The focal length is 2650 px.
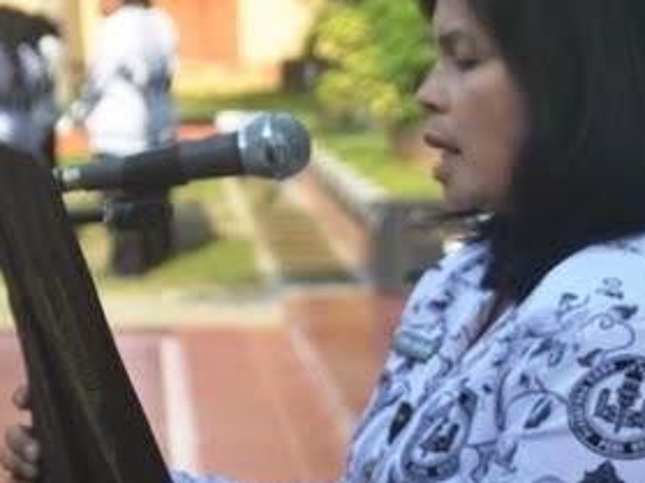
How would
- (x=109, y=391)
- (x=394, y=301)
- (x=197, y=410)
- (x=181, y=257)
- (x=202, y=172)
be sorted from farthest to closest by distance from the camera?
(x=181, y=257) → (x=394, y=301) → (x=197, y=410) → (x=202, y=172) → (x=109, y=391)

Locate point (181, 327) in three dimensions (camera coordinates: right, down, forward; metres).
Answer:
(-0.68, 0.41, 12.83)

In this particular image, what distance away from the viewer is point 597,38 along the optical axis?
8.03 ft

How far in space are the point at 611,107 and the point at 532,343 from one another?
0.76 ft

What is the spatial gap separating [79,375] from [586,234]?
0.51 meters

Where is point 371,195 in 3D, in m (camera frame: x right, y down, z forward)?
(0.28, -0.27, 15.26)

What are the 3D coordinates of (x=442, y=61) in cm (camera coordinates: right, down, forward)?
(11, -17, 253)

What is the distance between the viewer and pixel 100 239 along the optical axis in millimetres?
17506

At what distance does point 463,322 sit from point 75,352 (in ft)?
1.56

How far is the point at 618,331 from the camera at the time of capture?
7.70 feet

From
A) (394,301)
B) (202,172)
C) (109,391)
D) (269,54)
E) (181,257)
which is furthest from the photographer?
(269,54)

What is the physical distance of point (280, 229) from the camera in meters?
17.9

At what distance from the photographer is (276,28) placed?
35777mm

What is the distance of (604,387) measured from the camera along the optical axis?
7.61ft

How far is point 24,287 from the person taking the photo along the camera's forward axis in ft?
7.49

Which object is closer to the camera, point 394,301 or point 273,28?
point 394,301

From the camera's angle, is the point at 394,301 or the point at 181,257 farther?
the point at 181,257

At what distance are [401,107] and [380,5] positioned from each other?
99cm

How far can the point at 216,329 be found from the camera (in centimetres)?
1270

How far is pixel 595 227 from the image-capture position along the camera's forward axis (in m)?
2.46

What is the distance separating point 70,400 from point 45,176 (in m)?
0.20

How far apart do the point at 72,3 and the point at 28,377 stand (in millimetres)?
32231
